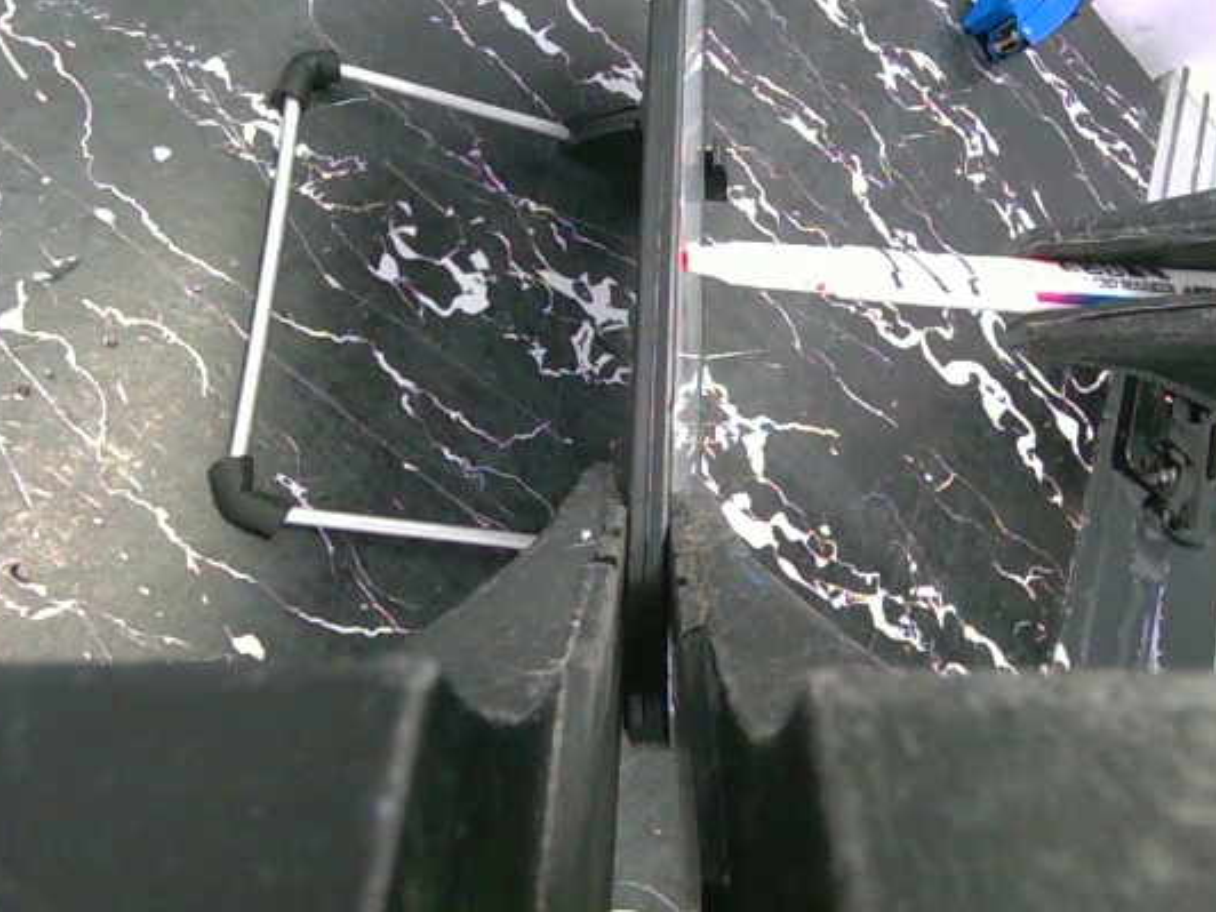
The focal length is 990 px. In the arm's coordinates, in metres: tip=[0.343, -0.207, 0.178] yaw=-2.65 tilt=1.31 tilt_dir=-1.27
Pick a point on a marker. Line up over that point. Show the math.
Marker: pixel (1018, 284)
Where the gripper would land: (306, 615)
Gap right in the picture: about 0.065 m
Gap up in the picture: about 0.043 m
Picture right, in the arm's axes = (cos(yaw), sin(yaw)) = (cos(-2.65), sin(-2.65)) = (-0.882, -0.472)
Picture up, in the arm's axes = (-sin(yaw), cos(yaw)) = (0.472, -0.882)
Move = gap right * picture right + gap up * picture up = 0.065 * (-0.882, -0.472) + 0.043 * (0.472, -0.882) = (-0.037, -0.069) m
Target = tip + move = (0.343, -0.207) + (-0.037, -0.069) = (0.306, -0.276) m
Length of the move = sqrt((-0.037)^2 + (-0.069)^2) = 0.078 m
Lined up before moving (within 0.02 m)? 0.078 >= 0.02, so no
